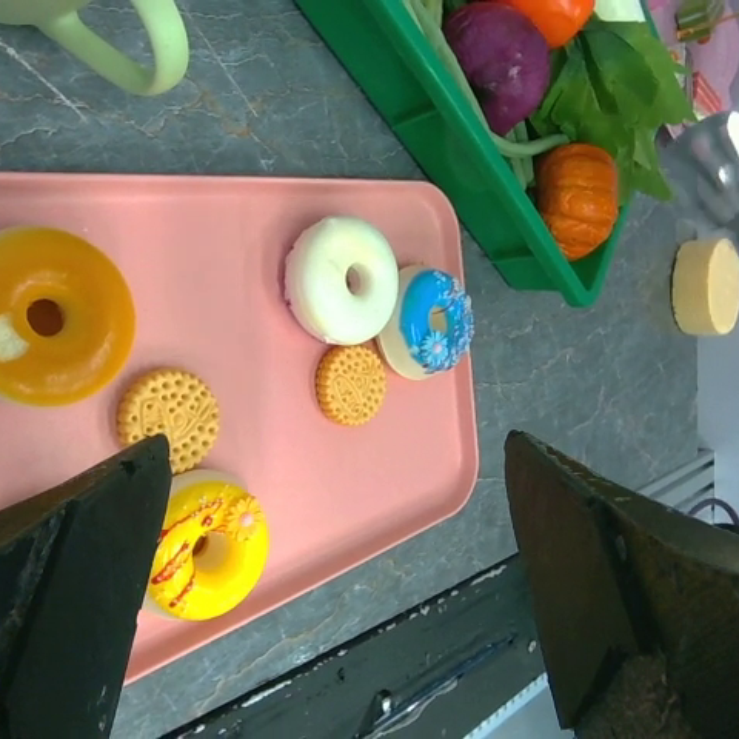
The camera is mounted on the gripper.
Prompt: After rotating this photo by 180 degrees, is the biscuit seen at (168, 401) to the left or right of the white donut seen at (342, 273)?
A. right B. left
Response: A. right

Prompt: Packing a shelf left to right in the order shown in the photo, does the white donut seen at (342, 273) go in after or before the biscuit seen at (168, 401)?
A. after B. before
Response: A. after

Prompt: In standard image coordinates, where y grows downward, which of the biscuit seen at (168, 401) or the white donut seen at (342, 273) has the smaller y value?
A. the white donut B. the biscuit
Response: A. the white donut

Prompt: Turn the image a quarter turn anticlockwise: which of the white donut seen at (342, 273) or the biscuit seen at (168, 401) is then nearer the right-hand edge?
A. the biscuit B. the white donut
Response: A. the biscuit

